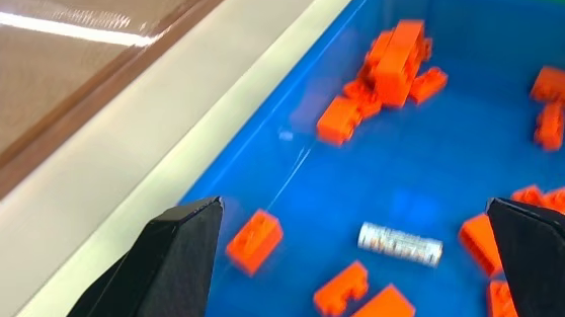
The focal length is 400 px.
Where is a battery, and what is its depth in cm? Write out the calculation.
Location: (379, 239)
Edges: (360, 234), (440, 254)
Apparent size = sqrt((440 - 360)**2 + (254 - 234)**2) = 82 px
Real size ~ 4.4 cm
Distance = focal length * real size / apparent size = 400 * 4.4 / 82 = 21.5 cm
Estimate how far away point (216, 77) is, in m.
0.337
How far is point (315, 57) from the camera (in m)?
0.247
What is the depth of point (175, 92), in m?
0.329
